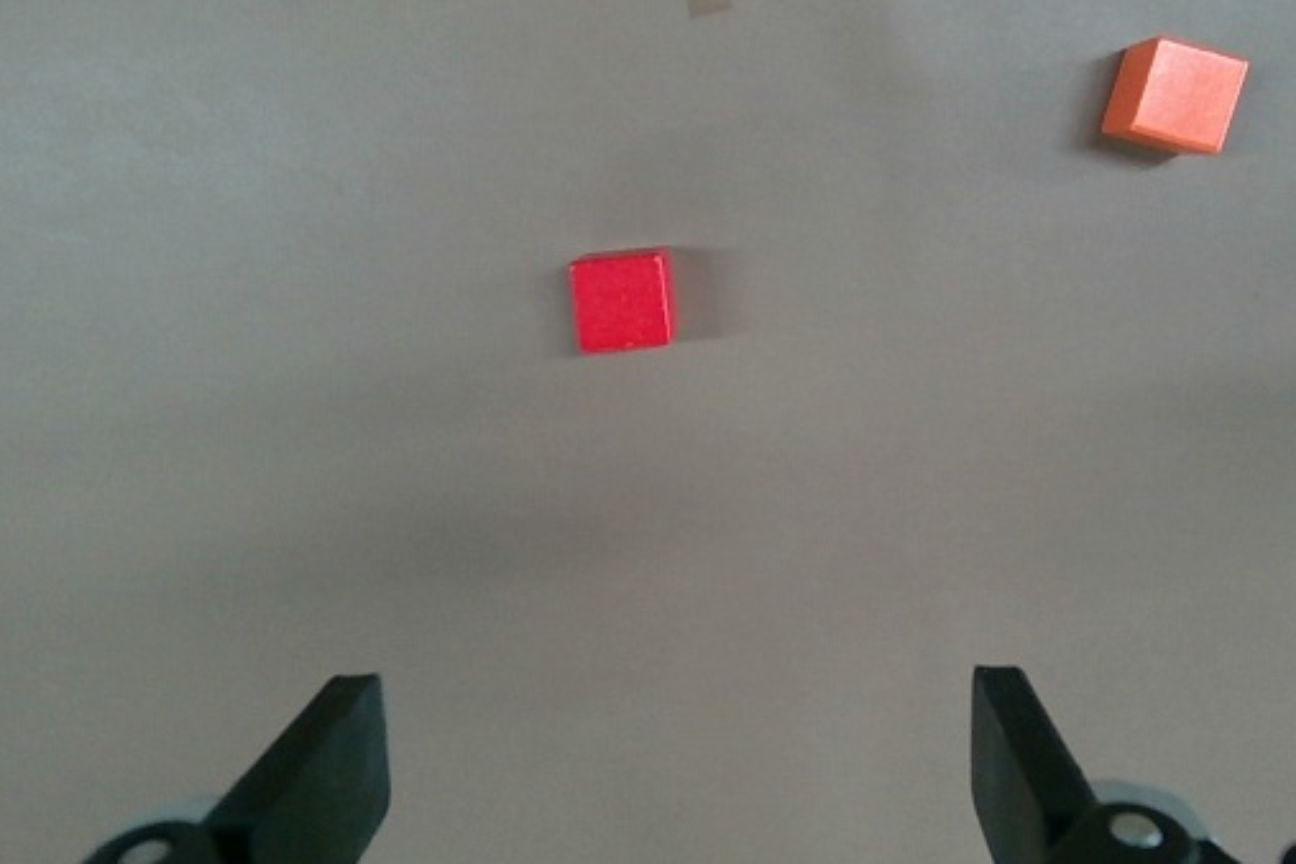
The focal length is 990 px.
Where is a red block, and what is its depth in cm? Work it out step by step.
Position in the image: (622, 290)
Edge pixels: (619, 250), (629, 350)
Apparent size = √((629 − 619)² + (350 − 250)²) = 100 px
Actual size ≈ 5.2 cm
Depth = focal length × actual size / apparent size = 990 × 5.2 / 100 = 51.5 cm
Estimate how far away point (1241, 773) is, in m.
0.61
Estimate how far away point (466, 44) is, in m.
0.55
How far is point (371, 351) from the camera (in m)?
0.57
